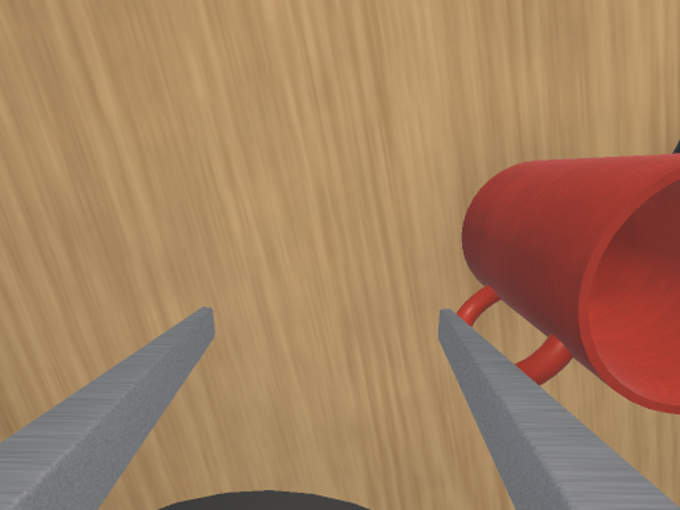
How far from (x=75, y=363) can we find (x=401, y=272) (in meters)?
0.207

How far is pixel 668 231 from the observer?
16.5 cm

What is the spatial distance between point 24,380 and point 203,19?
23.9 cm

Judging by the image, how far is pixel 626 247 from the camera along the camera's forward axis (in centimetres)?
19.1

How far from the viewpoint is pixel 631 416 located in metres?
0.239

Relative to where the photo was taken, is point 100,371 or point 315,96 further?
point 100,371

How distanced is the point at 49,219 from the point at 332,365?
7.20 inches

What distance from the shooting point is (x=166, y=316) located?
0.732 feet

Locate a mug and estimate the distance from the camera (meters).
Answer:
[558,254], 0.120 meters

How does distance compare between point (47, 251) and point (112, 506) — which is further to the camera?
point (112, 506)

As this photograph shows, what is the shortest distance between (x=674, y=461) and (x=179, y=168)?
362 mm

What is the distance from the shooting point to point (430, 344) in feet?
0.747

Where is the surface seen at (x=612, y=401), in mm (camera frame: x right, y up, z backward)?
(173, -93, -237)

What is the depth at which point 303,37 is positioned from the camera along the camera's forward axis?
0.190 m

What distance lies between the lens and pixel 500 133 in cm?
20.0

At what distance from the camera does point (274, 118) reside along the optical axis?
0.651 ft

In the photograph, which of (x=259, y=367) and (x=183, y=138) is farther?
(x=259, y=367)

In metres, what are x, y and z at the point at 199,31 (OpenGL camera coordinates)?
(-0.071, 0.113, -0.189)
